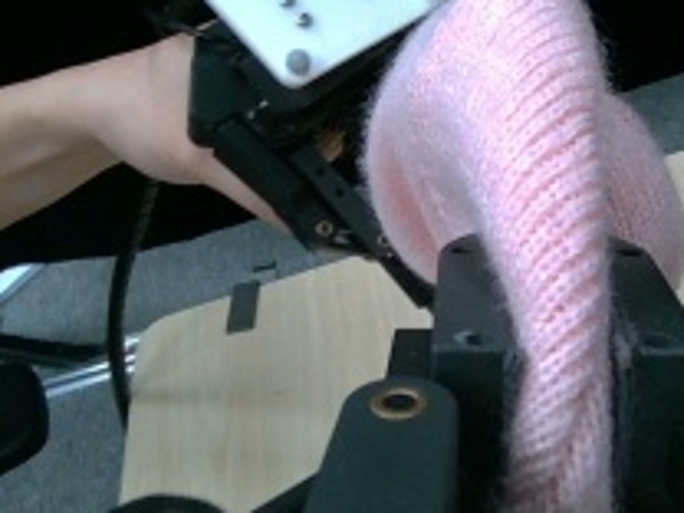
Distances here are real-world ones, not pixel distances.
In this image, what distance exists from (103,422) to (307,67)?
1.331 meters

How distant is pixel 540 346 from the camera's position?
0.079 m

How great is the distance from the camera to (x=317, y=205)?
0.248 meters

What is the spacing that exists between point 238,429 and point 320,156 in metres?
0.291

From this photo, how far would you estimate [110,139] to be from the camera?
30.4cm

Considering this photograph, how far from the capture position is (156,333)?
56.8 centimetres

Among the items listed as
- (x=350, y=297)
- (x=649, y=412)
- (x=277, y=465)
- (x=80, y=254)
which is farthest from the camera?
(x=80, y=254)

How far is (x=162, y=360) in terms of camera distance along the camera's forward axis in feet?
1.802

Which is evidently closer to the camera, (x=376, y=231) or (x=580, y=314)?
(x=580, y=314)

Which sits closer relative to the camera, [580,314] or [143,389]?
[580,314]

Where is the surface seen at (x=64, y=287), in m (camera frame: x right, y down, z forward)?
(-0.580, 0.065, 1.648)

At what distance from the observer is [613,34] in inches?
44.13

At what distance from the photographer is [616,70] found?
117.6cm

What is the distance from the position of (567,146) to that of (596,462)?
37 mm

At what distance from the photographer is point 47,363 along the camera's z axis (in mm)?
1459

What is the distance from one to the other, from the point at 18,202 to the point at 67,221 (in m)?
1.027

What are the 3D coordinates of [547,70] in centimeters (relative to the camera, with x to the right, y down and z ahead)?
(2.6, -2.3, 8.6)

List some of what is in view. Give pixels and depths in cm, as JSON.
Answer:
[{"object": "knit", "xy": [544, 221], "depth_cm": 8.2}]
